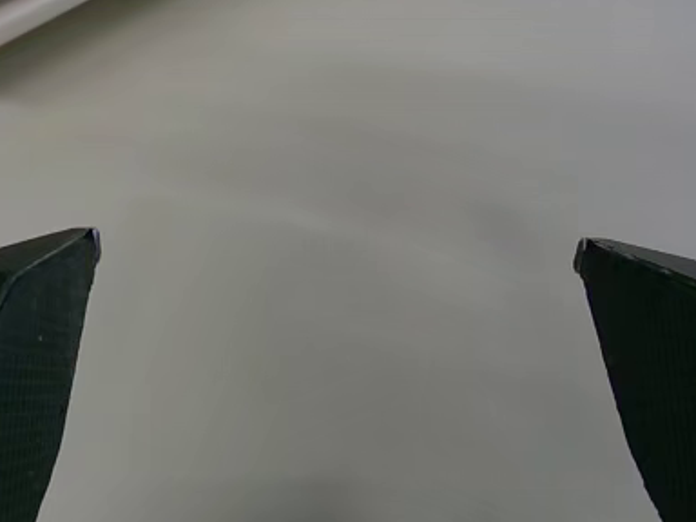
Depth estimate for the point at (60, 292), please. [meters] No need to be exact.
That's 0.09 m.

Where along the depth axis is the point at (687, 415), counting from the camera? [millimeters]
Roughly 79 mm.

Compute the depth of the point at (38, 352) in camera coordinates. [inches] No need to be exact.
3 in or so.

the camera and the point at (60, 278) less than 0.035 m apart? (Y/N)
N.

